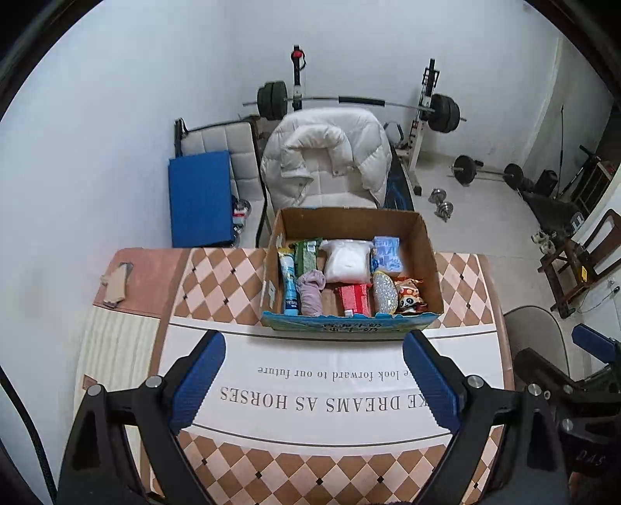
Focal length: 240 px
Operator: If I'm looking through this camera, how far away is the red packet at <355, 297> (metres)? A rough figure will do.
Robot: Approximately 0.49m.
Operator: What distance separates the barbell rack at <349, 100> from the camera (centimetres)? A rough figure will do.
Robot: Looks like 139cm.
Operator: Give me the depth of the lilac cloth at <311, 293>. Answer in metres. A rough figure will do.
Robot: 0.48m.
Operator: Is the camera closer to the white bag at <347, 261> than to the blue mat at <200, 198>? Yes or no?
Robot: Yes.
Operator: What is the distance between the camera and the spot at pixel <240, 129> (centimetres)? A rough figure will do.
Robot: Roughly 90cm from the viewpoint.
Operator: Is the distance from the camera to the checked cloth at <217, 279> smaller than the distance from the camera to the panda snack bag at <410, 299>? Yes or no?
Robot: No.
